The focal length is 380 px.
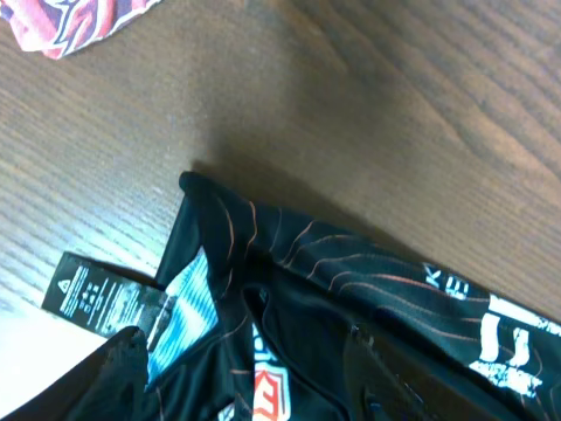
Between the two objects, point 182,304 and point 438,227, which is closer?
point 182,304

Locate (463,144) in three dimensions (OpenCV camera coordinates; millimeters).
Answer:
(98, -36, 214)

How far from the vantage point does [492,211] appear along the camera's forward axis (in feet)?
0.709

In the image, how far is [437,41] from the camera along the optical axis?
0.211 metres

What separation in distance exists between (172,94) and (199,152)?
1.23 inches

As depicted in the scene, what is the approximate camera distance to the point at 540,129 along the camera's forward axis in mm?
221

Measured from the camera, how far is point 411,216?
0.683 ft

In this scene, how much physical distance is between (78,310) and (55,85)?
108mm

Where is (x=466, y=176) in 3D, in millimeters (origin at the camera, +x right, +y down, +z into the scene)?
(100, -19, 214)

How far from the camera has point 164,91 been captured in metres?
0.181

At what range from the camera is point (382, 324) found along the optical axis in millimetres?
201

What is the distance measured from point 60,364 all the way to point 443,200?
0.699ft

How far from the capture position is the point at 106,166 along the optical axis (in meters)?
0.175

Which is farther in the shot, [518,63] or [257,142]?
[518,63]

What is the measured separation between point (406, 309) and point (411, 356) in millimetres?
26

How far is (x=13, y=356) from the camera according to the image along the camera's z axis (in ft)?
0.556

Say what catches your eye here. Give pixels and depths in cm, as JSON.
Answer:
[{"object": "black shirt", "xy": [338, 294], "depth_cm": 19.3}, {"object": "label", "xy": [105, 297], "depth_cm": 17.6}]
